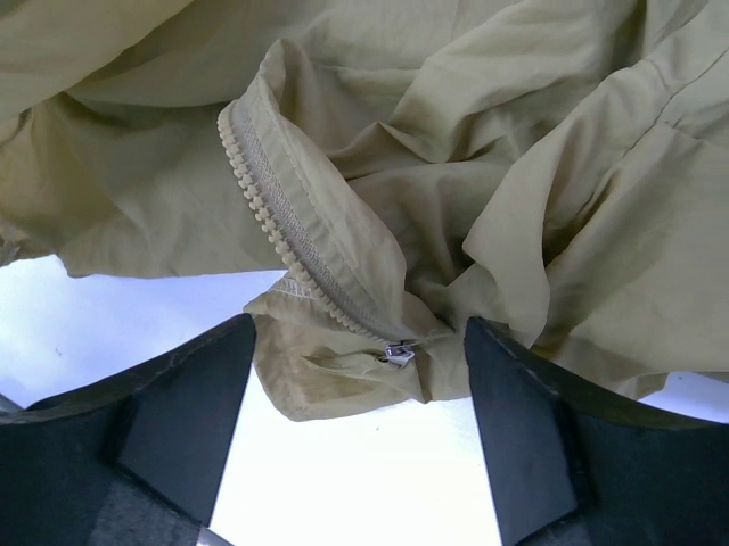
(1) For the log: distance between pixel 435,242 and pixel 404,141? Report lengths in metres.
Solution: Approximately 0.040 m.
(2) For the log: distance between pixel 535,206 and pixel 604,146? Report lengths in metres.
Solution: Approximately 0.025 m.
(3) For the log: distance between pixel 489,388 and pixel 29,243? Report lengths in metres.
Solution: Approximately 0.360 m.
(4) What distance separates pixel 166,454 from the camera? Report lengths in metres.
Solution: 0.090 m, roughly.
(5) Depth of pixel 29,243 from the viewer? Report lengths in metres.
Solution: That's 0.330 m.
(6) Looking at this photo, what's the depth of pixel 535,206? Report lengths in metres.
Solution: Looks like 0.120 m.
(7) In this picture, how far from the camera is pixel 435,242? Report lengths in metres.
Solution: It's 0.152 m away.
